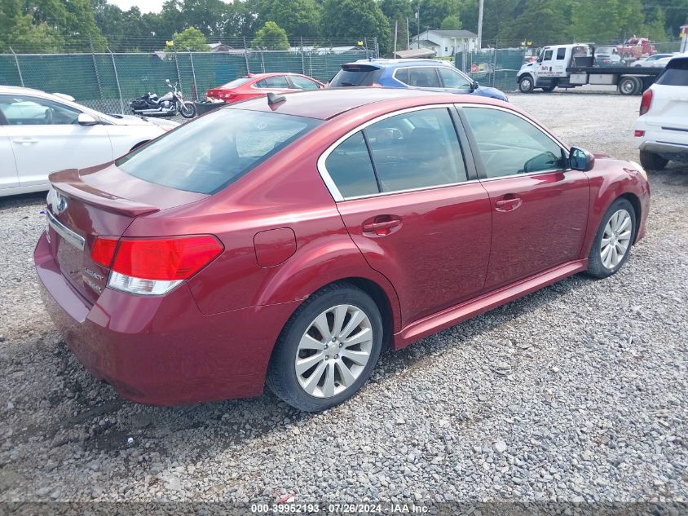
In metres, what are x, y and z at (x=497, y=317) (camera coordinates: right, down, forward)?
(1.15, 0.44, 4.01)

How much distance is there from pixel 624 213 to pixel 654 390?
192cm

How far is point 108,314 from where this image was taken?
2329 millimetres

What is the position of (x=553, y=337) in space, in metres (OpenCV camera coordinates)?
(1.44, 0.55, 3.71)

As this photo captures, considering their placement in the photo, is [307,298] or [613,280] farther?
[613,280]

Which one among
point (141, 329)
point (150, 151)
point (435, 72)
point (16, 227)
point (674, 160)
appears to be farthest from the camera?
point (435, 72)

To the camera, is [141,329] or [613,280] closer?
[141,329]

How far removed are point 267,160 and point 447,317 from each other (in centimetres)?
152

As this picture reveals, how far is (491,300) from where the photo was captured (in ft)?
11.9

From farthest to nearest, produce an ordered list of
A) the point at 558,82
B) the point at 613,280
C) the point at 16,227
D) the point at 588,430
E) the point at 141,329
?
the point at 558,82 → the point at 16,227 → the point at 613,280 → the point at 588,430 → the point at 141,329

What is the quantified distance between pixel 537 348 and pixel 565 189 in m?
1.18

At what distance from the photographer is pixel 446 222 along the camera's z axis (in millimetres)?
3152

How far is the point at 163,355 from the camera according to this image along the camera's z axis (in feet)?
7.63

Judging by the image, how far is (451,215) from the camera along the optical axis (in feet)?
10.4

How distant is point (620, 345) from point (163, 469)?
116 inches

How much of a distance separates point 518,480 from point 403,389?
852 millimetres

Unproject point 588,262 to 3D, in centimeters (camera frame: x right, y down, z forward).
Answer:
(201, 3, 441)

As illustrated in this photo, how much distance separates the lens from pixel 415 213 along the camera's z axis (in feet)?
9.85

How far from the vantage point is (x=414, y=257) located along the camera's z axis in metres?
3.04

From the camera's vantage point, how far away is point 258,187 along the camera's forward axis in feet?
8.36

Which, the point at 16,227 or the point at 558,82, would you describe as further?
the point at 558,82

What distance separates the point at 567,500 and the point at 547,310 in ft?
6.37

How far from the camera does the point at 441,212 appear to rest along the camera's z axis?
123 inches
